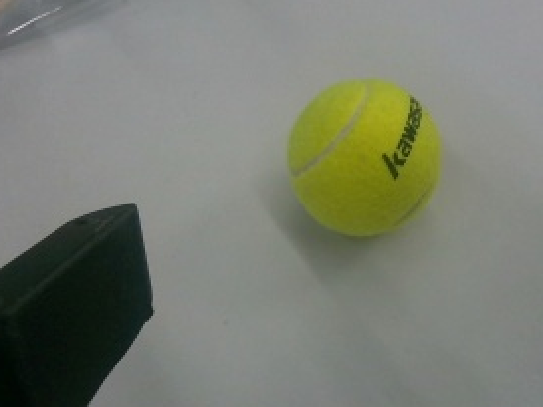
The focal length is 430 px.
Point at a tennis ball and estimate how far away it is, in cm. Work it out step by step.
Pixel: (365, 137)
Opposite edges: (363, 80), (363, 235)
Size in pixels = 235 - 80 = 155 px
Real size: about 6.1 cm
Depth = focal length * real size / size in pixels = 430 * 6.1 / 155 = 16.9 cm
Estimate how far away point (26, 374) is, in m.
0.058
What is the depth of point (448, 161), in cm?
22.8
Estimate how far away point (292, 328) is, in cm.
18.6
